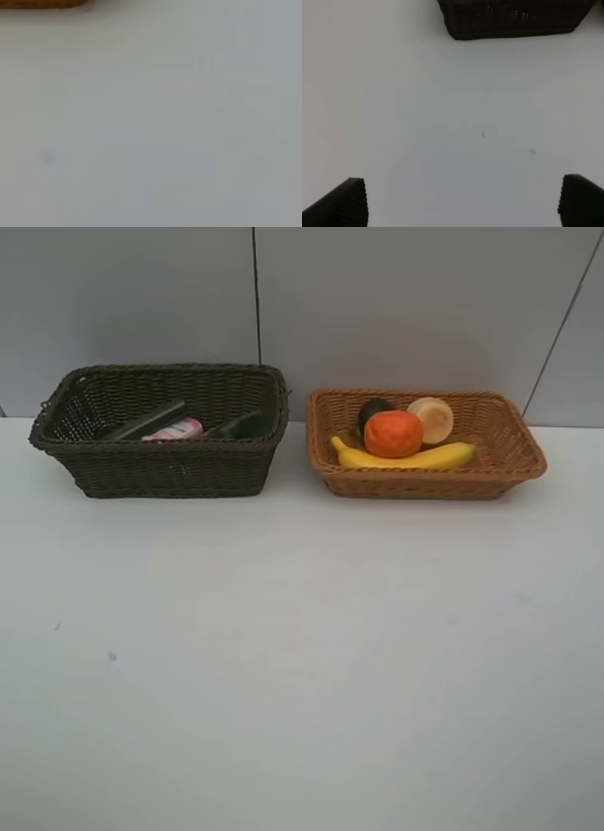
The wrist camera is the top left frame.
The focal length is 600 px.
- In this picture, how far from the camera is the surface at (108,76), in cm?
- 49.3 centimeters
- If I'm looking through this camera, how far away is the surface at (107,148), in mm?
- 450 millimeters
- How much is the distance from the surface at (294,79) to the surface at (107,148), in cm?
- 16.5 centimeters
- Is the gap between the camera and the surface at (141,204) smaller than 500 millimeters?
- yes
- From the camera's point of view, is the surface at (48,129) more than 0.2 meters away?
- yes
